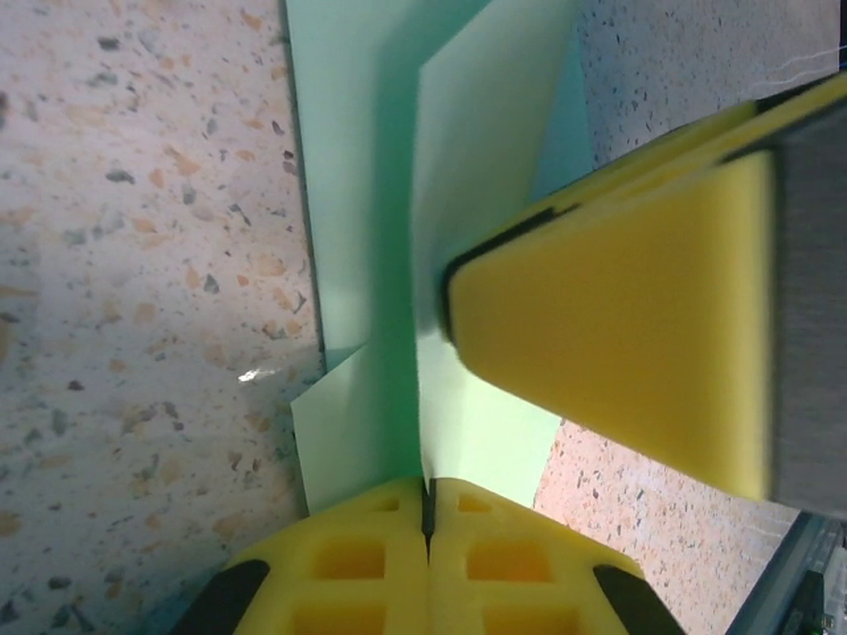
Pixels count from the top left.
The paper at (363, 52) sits 8.1 cm from the gripper's fingertips.
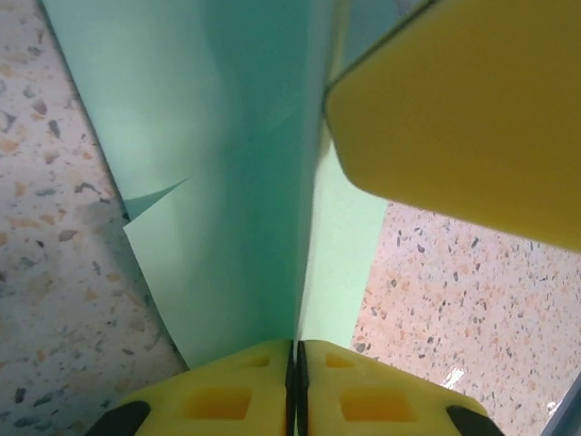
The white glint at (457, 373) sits 8.0 cm from the gripper's fingertips.
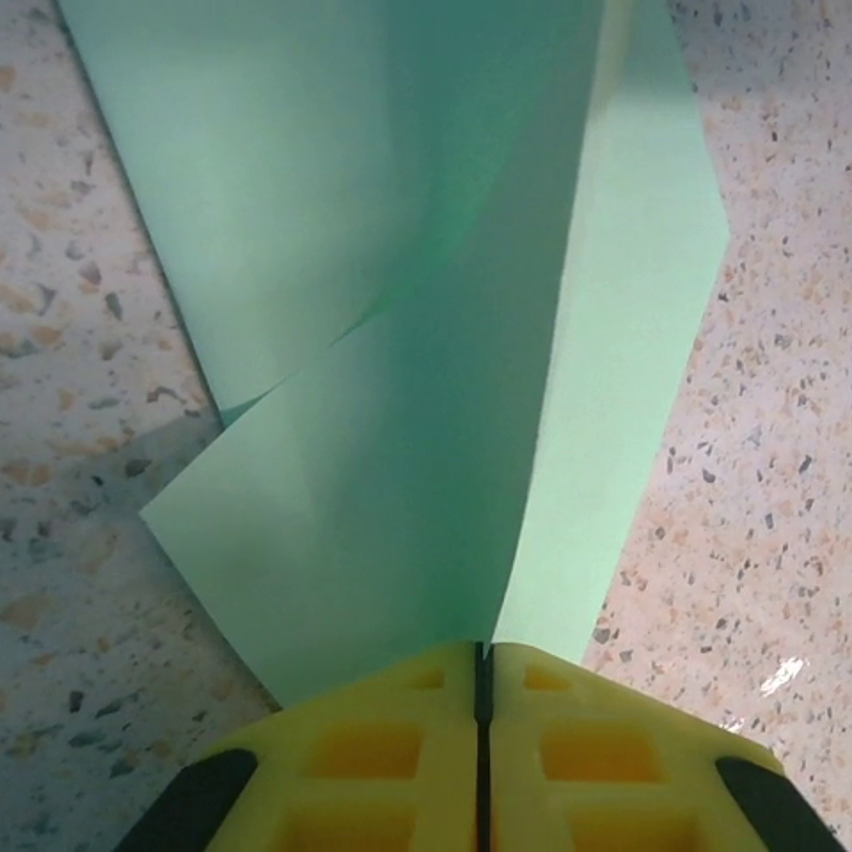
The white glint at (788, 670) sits 9.3 cm from the gripper's fingertips.
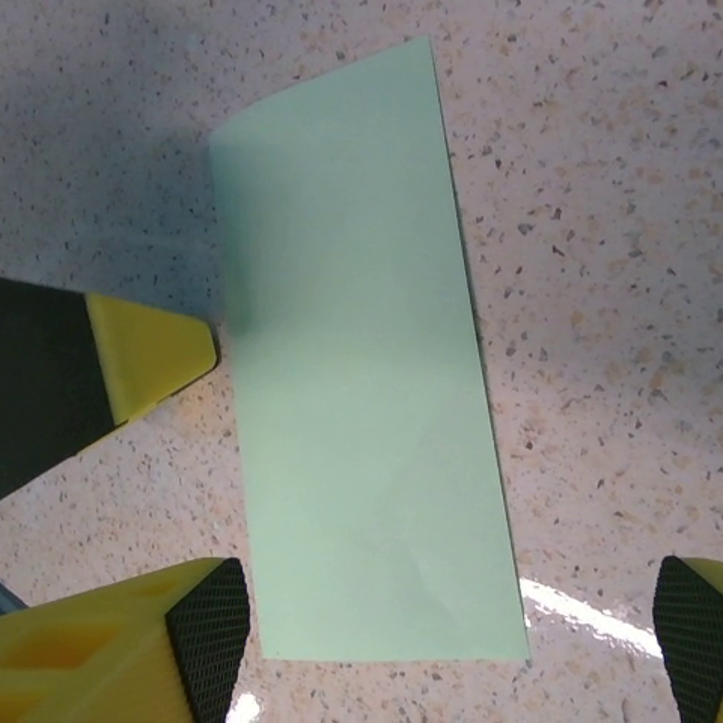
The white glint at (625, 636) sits 8.6 cm from the gripper's fingertips.
